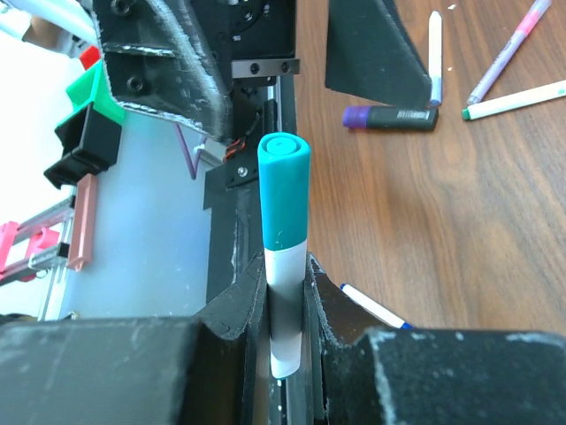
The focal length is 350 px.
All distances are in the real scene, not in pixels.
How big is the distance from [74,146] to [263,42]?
0.747 metres

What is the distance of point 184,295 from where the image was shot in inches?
18.70

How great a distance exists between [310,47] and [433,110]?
244 millimetres

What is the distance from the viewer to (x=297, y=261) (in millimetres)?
103

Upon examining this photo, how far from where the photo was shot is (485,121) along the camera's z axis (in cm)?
32.9

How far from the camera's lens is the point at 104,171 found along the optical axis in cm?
74.1

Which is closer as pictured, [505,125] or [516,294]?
[516,294]

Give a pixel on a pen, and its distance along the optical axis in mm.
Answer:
(285, 266), 102 mm

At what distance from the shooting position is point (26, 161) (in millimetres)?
963

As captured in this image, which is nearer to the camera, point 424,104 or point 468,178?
point 424,104

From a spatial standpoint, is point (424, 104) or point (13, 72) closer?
point (424, 104)

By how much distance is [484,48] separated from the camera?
0.355 metres

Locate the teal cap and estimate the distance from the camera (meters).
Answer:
(283, 189), 0.081 meters

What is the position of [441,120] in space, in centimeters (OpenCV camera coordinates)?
(15.6, -10.0, 35.5)

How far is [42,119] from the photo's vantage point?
1014 millimetres

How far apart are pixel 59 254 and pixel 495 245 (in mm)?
748

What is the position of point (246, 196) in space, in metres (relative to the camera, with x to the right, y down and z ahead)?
(-0.059, -0.030, 0.473)

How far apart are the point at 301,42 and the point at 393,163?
0.913ft

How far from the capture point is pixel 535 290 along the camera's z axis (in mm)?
264
